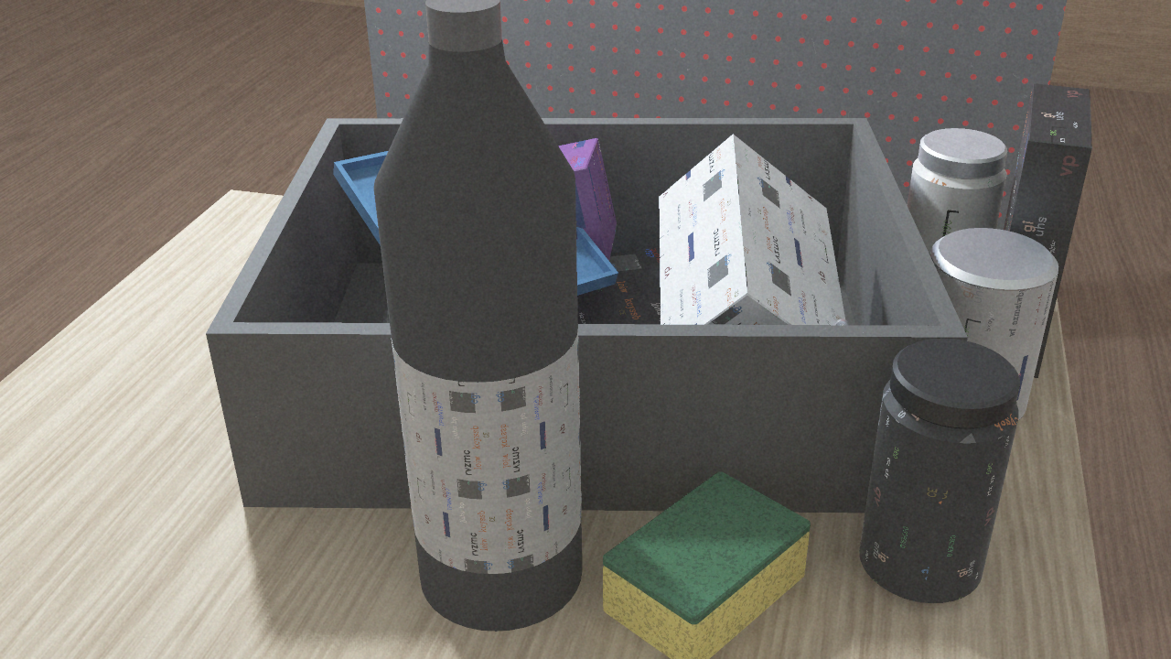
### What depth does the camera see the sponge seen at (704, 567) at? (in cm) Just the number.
58.1

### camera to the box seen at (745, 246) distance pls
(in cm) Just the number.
66.0

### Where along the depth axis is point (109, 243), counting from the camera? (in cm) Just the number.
258.2

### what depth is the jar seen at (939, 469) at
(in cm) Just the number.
55.9

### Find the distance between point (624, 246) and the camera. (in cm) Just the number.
91.1

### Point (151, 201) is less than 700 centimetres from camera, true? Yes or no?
Yes.

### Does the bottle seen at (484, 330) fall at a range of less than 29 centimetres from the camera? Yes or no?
No.

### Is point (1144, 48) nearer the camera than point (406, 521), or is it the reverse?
point (406, 521)

